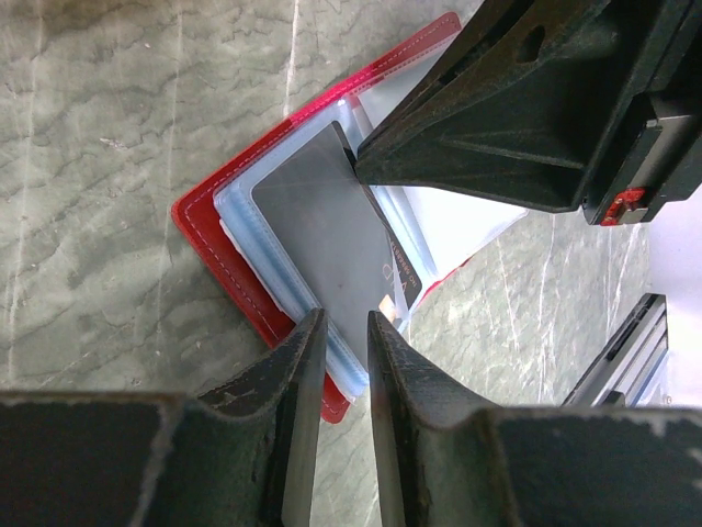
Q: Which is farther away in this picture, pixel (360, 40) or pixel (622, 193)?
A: pixel (360, 40)
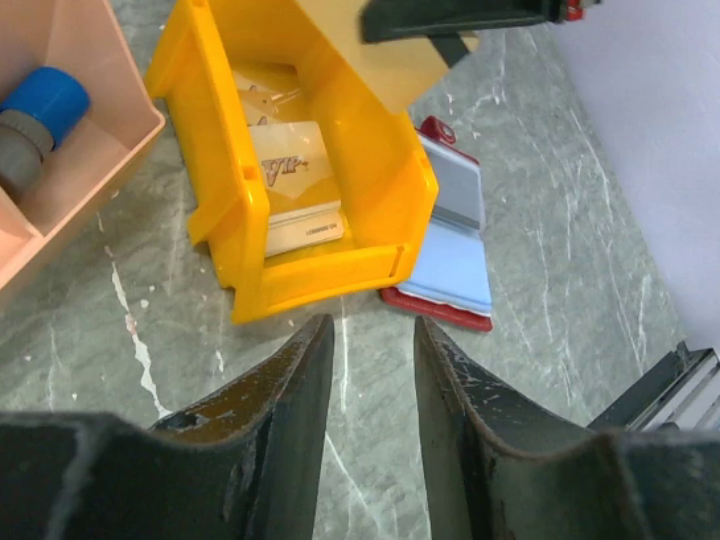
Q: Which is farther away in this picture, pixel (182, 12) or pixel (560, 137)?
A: pixel (560, 137)
